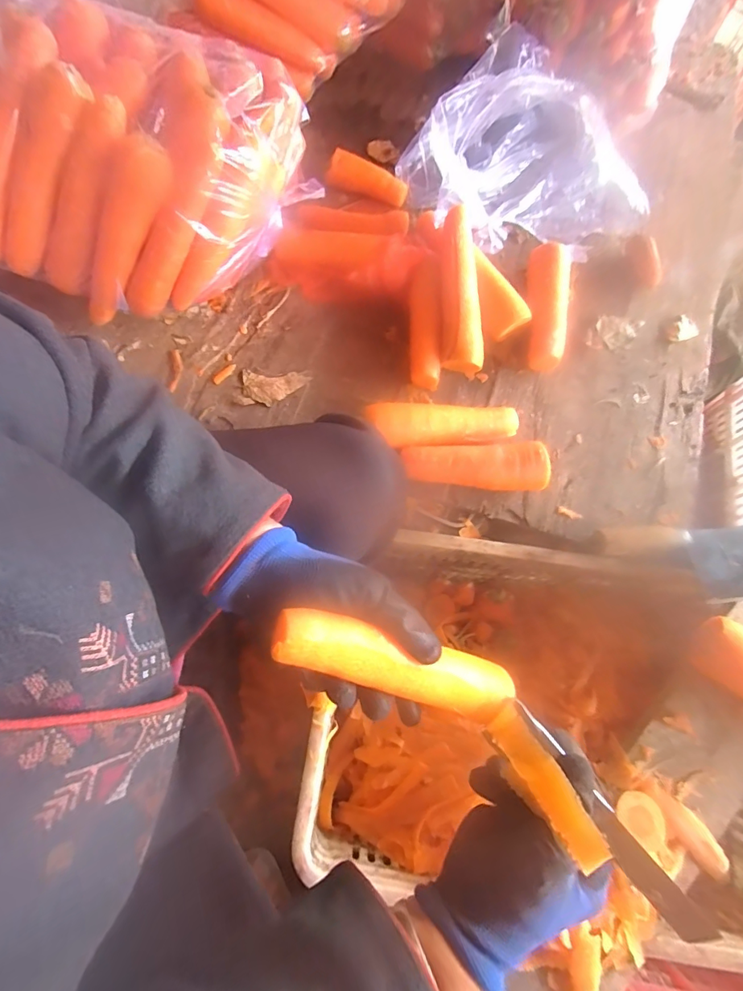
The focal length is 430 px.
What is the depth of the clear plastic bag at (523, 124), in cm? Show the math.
Endpoints: (468, 71), (632, 235)
Physical size ≈ 31.3 cm
Apparent size = √((632 − 468)² + (235 − 71)²) = 232 px
Depth = focal length × physical size / apparent size = 430 × 31.3 / 232 = 58.0 cm
